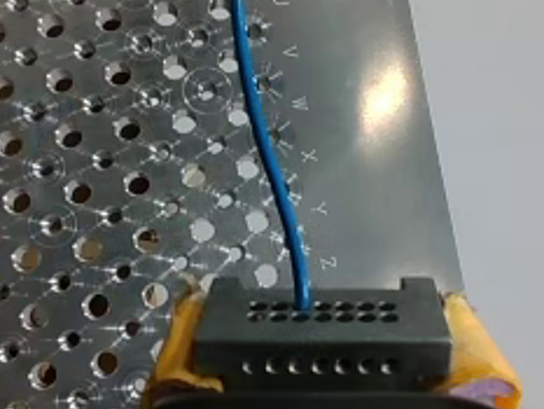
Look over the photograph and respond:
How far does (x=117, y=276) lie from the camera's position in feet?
0.81

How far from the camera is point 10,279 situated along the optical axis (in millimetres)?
243

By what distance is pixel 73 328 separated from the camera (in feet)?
0.80

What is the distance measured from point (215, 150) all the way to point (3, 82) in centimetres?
7.6

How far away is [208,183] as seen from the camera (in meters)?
0.25

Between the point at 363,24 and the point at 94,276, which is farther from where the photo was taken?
the point at 363,24

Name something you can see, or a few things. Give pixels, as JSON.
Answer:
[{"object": "black connector", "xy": [323, 330]}, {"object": "cable", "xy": [262, 125]}]

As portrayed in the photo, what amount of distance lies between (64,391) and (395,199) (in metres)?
0.13

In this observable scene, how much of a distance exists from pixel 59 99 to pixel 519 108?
17.4 centimetres

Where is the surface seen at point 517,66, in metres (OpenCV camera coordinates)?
(0.098, -0.055, 0.277)

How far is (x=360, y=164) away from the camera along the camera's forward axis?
10.27 inches

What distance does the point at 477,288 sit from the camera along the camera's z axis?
0.867 ft

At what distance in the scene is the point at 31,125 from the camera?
25.1 centimetres

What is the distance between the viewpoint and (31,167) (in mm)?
249

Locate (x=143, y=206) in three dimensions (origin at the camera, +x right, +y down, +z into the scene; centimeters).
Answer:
(-4.5, 0.1, 25.1)

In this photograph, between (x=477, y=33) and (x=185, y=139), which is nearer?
(x=185, y=139)

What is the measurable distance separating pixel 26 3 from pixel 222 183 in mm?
94

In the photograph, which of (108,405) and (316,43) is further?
(316,43)
